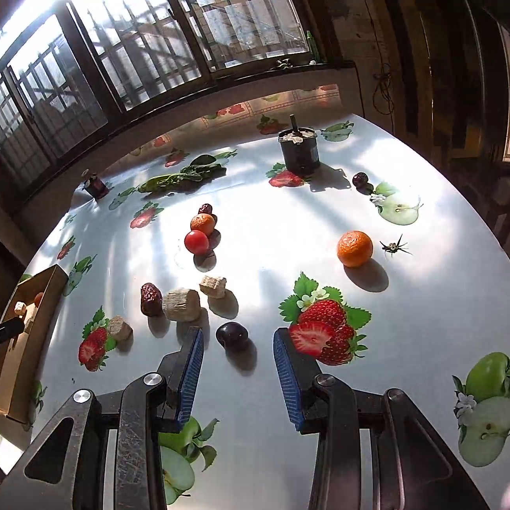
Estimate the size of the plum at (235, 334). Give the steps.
Actual size ≈ 2.4 cm
Edges: (223, 347), (244, 326)
Apparent size = √((244 − 223)² + (347 − 326)²) = 30 px
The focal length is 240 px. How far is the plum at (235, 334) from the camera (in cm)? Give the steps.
Depth = focal length × actual size ÷ apparent size = 240 × 2.4 ÷ 30 = 19.2 cm
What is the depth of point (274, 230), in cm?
28.0
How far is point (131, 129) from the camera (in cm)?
107.4
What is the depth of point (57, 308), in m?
0.337
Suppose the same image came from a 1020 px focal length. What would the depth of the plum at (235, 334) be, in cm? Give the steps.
Depth = focal length × actual size ÷ apparent size = 1020 × 2.4 ÷ 30 = 81.6 cm
